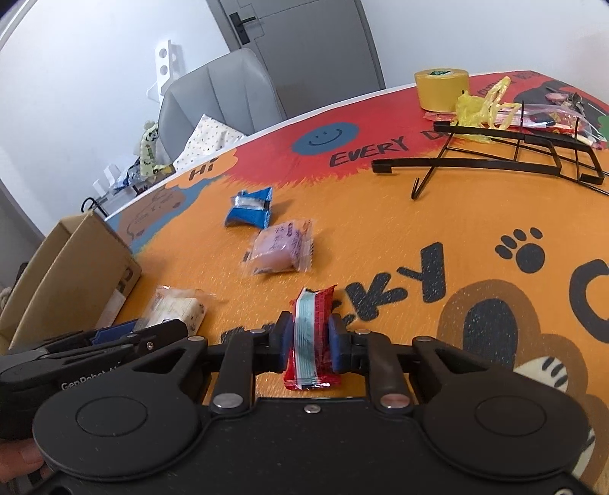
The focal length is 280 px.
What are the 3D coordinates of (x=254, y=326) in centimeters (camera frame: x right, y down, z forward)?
(-4.3, 5.6, 20.4)

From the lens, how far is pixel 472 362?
0.071m

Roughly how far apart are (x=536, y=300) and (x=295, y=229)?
0.602ft

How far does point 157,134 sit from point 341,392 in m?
1.724

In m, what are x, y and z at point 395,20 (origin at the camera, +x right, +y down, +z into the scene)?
(0.414, -1.155, 1.034)

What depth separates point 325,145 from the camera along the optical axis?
1.185 feet

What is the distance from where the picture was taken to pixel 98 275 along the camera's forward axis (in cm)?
23.8

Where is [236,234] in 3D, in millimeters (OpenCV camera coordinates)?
(-79, -17, 290)

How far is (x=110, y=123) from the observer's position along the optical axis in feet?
5.064

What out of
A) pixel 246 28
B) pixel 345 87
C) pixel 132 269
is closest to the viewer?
pixel 132 269

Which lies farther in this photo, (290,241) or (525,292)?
(290,241)

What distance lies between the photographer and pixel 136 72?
4.437 feet

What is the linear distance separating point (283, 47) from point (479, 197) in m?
1.799

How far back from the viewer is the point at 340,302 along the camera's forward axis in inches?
7.66

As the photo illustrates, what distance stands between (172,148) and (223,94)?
275mm

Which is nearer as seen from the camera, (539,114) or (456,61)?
(539,114)

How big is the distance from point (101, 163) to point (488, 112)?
2451mm

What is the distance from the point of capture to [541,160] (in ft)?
0.703

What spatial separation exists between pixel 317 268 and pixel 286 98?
1833 millimetres

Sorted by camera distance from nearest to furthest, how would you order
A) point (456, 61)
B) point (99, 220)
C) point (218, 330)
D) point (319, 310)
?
point (319, 310) < point (218, 330) < point (99, 220) < point (456, 61)

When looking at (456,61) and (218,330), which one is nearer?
(218,330)

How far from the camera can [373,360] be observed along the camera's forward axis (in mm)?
79

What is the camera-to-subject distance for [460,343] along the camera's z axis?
146 millimetres
